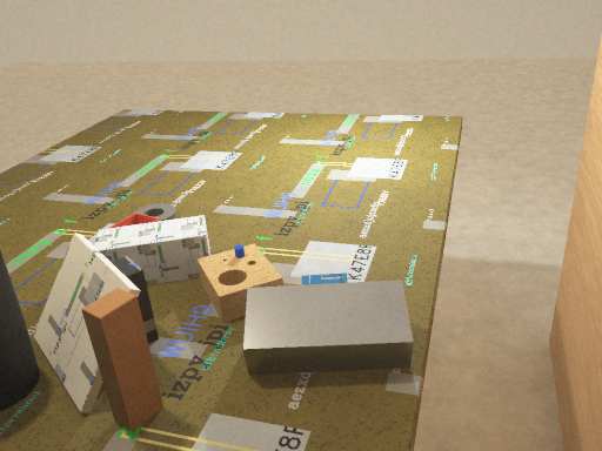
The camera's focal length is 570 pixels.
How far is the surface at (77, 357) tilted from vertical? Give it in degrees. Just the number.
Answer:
35
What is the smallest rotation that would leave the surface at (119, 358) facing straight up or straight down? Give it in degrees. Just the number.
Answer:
90
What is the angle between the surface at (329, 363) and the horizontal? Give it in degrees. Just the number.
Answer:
73
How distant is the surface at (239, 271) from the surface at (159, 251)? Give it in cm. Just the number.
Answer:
11.5
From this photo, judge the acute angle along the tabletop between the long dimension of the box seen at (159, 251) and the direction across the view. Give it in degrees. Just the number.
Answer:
11
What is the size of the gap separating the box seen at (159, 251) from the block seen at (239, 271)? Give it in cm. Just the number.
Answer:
0.9
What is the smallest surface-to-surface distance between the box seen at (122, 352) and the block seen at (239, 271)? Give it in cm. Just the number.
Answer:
13.4
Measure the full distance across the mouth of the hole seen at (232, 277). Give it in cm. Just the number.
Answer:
3.6
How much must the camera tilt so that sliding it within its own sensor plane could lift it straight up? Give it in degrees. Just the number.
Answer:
27
